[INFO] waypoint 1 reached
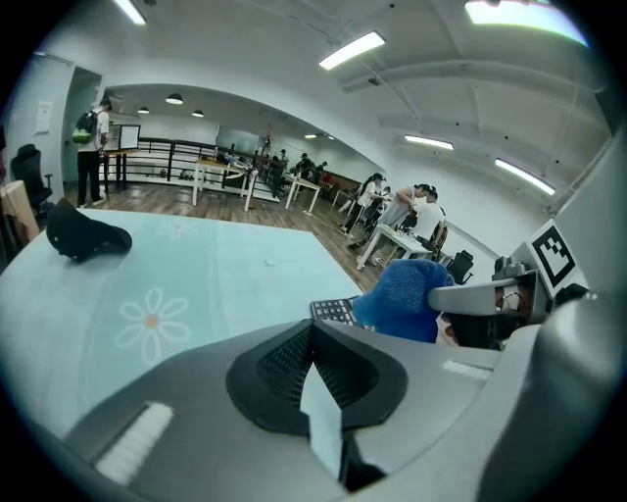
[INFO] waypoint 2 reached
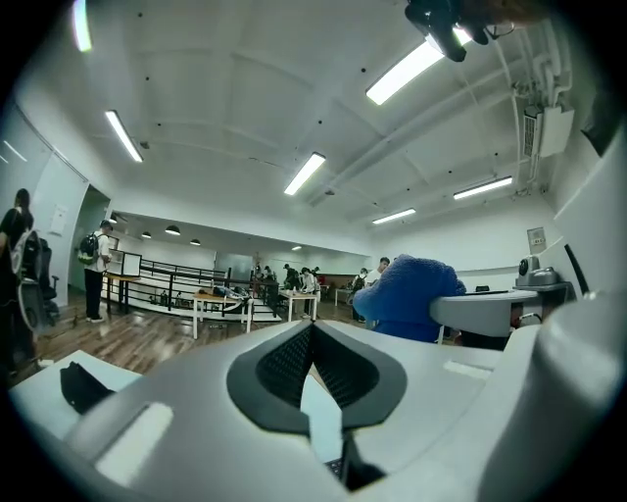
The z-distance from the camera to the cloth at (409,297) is 4.9 in.
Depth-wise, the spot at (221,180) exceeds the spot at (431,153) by 44.2 in.
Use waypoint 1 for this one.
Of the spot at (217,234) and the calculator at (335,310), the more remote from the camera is the spot at (217,234).
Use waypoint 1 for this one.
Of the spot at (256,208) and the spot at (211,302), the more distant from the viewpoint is the spot at (256,208).
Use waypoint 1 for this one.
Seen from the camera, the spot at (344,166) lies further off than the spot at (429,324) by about 213.4 in.
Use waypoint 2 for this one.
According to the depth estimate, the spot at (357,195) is 152.1 in from the camera.
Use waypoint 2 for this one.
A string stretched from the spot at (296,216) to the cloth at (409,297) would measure 167.3 in.
